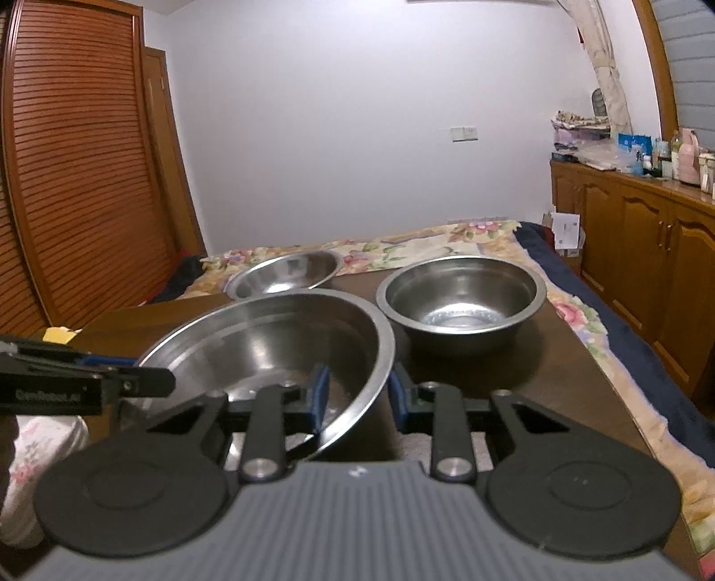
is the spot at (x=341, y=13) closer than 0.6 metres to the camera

no

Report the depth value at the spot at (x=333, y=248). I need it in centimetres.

approximately 135.3 centimetres

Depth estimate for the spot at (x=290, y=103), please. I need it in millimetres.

approximately 1722 millimetres

